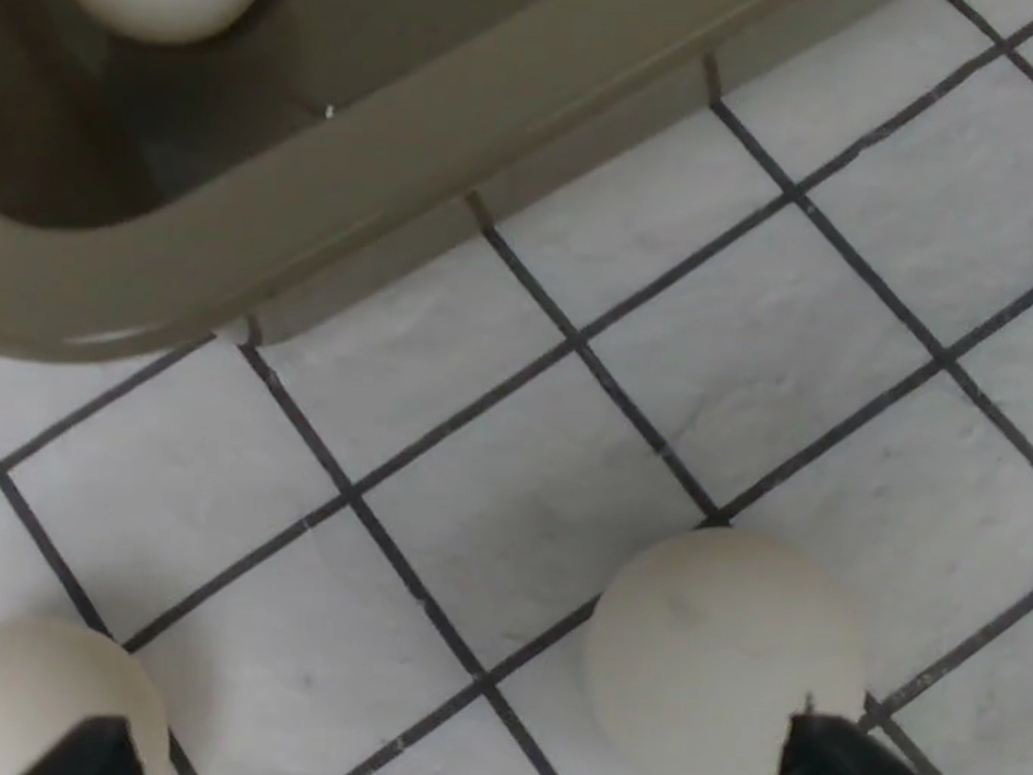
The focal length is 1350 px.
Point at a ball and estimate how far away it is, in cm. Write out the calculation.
Position in the image: (727, 632)
Edge pixels: (620, 753), (821, 569)
Size in pixels = sqrt((821 - 620)^2 + (753 - 569)^2) = 273 px
Actual size: about 4.0 cm
Distance = focal length * actual size / size in pixels = 1350 * 4.0 / 273 = 19.8 cm
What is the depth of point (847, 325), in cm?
23.5
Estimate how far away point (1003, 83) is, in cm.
24.7
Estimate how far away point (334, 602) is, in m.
0.226
